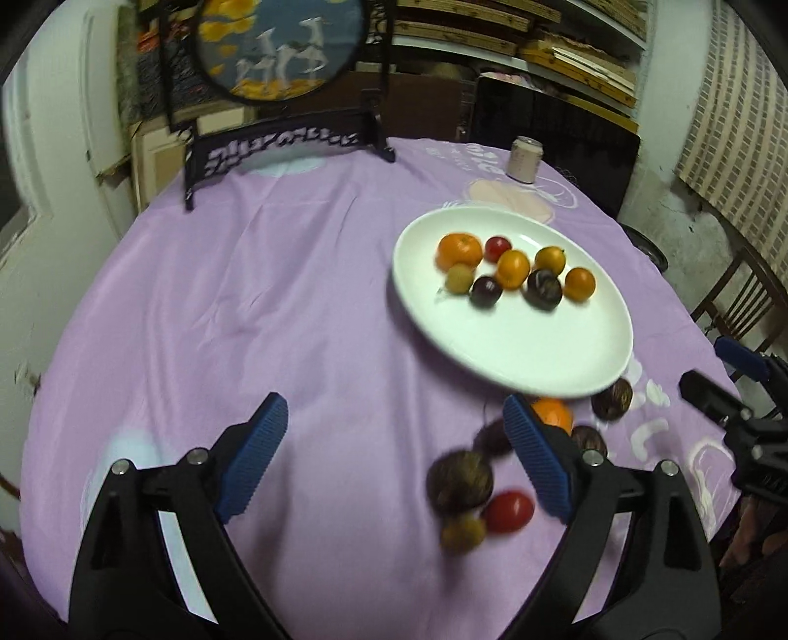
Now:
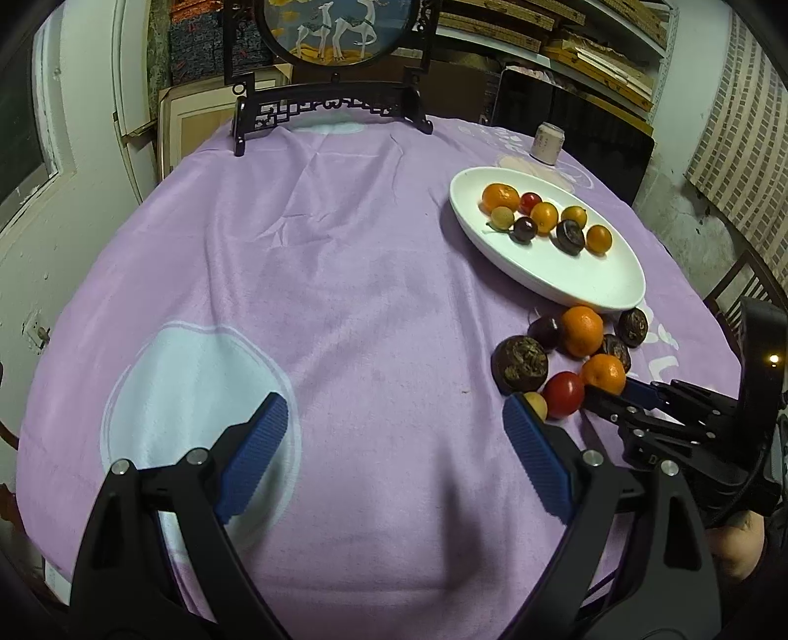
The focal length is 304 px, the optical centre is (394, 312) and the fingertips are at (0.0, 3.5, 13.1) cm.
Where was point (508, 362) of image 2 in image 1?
[443, 486]
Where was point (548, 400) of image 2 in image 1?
[489, 521]
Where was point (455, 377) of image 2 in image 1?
[384, 502]
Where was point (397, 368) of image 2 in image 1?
[320, 492]
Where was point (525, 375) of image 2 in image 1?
[461, 500]
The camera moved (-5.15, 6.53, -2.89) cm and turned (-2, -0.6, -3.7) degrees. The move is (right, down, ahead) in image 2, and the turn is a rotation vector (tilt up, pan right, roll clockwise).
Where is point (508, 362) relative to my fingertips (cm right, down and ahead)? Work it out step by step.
Match in image 1: (443, 486)
Lens distortion: too large to triangulate
Depth by eye ≈ 18.5 cm
Right of the camera ≈ 7.5 cm
Down from the camera ≈ 3.3 cm
Offset = (right, down, depth) - fingertips = (7.5, 3.3, 18.5) - (0.0, 3.5, 13.1) = (7.5, -0.2, 5.4) cm
Between the fingers? no
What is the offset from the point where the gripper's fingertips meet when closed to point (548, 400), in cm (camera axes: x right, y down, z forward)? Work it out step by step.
Match in image 1: (489, 521)
Lens distortion: too large to triangulate
Depth by eye ≈ 17.4 cm
Right of the camera ≈ 10.1 cm
Down from the camera ≈ 5.8 cm
Offset = (right, down, depth) - fingertips = (10.1, 5.8, 17.4) - (0.0, 3.5, 13.1) = (10.1, 2.3, 4.3) cm
Between the fingers? no
